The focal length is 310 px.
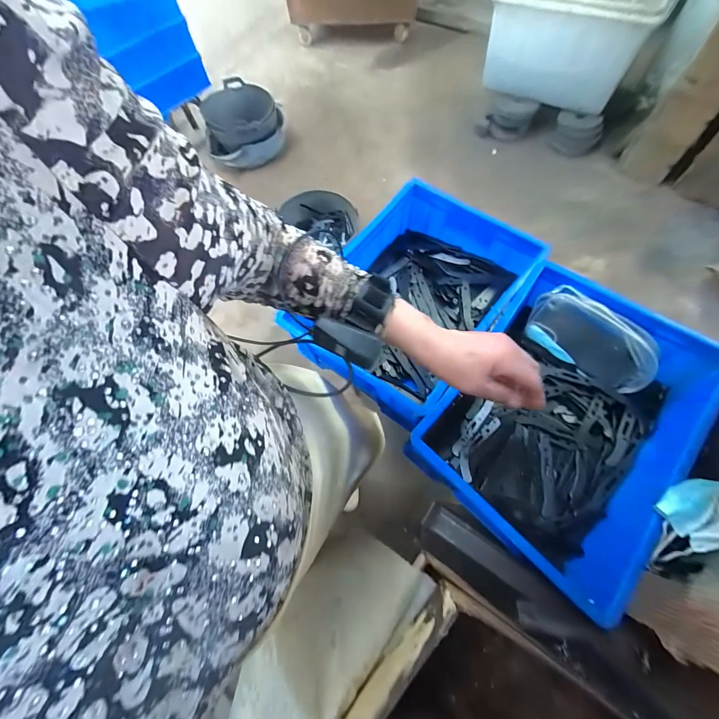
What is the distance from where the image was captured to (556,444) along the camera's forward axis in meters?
0.513

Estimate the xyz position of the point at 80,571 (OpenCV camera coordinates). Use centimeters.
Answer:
(-10.3, 7.8, 11.5)

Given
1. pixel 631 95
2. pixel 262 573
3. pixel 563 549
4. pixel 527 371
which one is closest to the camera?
pixel 262 573

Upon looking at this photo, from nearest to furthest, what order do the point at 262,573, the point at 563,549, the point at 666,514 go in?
the point at 262,573 → the point at 666,514 → the point at 563,549

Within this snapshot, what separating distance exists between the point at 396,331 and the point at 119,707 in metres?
0.290

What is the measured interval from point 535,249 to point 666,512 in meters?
0.442

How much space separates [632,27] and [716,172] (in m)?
0.721

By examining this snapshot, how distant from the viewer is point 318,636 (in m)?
0.442

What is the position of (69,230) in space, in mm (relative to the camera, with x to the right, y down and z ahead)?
(-100, -45, 108)

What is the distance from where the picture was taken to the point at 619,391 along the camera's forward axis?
0.529m

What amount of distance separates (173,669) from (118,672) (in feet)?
0.069

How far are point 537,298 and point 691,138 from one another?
64.05 inches

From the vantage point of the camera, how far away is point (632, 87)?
165.6 centimetres

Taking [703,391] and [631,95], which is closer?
[703,391]

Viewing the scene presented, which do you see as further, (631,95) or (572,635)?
(631,95)

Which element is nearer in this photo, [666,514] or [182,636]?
[182,636]

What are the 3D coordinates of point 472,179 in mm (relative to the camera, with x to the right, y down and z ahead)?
(683, -1093, 1904)

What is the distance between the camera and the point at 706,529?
0.350m

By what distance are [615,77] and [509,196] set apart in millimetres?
639

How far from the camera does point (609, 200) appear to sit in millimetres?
1643

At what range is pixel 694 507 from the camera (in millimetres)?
358

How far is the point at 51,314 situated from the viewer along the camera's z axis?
104 millimetres

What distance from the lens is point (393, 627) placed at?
401mm
